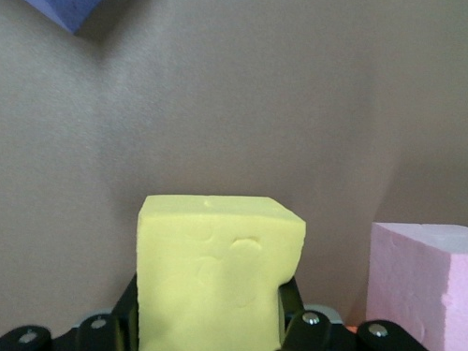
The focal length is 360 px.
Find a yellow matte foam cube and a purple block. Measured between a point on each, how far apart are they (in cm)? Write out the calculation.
Yellow matte foam cube: at (215, 255), depth ≈ 12.8 cm
Purple block: at (455, 285), depth ≈ 14.7 cm
Offset across the image ≈ 9.9 cm
Depth offset = 14.7 − 12.8 = 1.9 cm
Straight-line distance = √(offset across the image² + depth offset²) = √(9.9² + 1.9²) = 10.1 cm
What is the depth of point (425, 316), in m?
0.158
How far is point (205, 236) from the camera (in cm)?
12.7
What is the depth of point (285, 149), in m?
0.200
